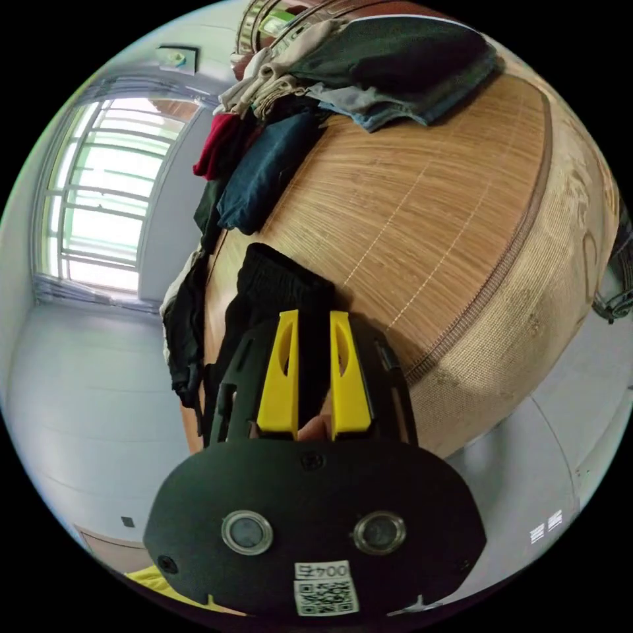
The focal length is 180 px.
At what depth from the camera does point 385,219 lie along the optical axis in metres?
0.182

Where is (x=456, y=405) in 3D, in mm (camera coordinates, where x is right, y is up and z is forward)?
(110, -66, 113)

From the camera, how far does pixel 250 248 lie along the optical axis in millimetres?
284

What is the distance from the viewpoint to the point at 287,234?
338 millimetres

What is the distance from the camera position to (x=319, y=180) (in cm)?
28.9

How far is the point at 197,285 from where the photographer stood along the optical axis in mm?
823

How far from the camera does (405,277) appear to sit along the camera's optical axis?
16.0 centimetres

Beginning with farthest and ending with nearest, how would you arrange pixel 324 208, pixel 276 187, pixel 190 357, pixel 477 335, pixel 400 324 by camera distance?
pixel 190 357 → pixel 276 187 → pixel 324 208 → pixel 400 324 → pixel 477 335

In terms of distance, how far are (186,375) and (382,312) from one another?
1.085 metres

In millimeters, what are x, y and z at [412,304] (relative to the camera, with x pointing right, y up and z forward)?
(85, 15, 152)

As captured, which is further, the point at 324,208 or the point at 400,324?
the point at 324,208

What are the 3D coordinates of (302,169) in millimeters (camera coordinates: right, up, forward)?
(-38, 361, 348)

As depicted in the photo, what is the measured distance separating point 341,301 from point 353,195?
0.156m

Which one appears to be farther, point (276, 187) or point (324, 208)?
point (276, 187)

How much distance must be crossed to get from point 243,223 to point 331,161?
0.265 metres

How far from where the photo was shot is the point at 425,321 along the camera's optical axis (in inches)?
5.56

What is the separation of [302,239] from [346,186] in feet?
0.369

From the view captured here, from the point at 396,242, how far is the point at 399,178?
9.4cm

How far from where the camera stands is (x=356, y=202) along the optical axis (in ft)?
0.712

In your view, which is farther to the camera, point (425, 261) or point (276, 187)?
point (276, 187)

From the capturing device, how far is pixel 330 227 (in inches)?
9.79

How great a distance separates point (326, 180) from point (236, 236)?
45.3 cm

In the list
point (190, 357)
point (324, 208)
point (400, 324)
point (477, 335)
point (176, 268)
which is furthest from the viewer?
point (176, 268)
